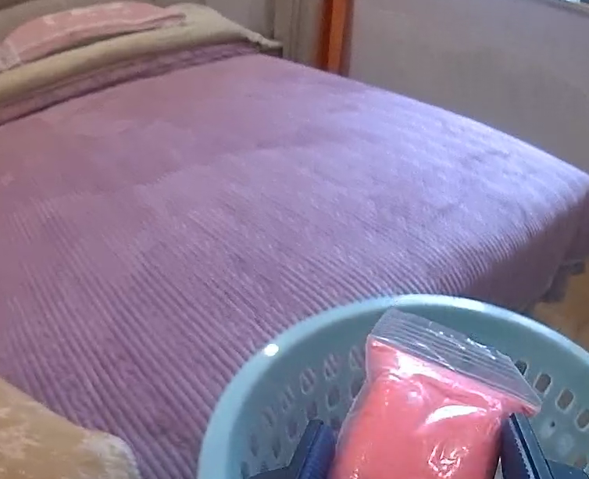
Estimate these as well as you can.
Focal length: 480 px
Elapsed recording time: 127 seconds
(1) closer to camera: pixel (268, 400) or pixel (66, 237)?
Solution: pixel (268, 400)
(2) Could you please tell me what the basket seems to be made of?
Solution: Light blue plastic
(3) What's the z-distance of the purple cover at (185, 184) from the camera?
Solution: 85.5 cm
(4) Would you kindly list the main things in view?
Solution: Bed, purple cover, pillow, basket, bag with pinkish-red contents
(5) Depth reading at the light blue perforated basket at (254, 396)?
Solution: 25.8 cm
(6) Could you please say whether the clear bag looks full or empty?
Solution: The clear bag looks full.
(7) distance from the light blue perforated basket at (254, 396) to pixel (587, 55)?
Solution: 172.6 cm
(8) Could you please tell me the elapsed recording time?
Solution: The elapsed recording time is 127 seconds.
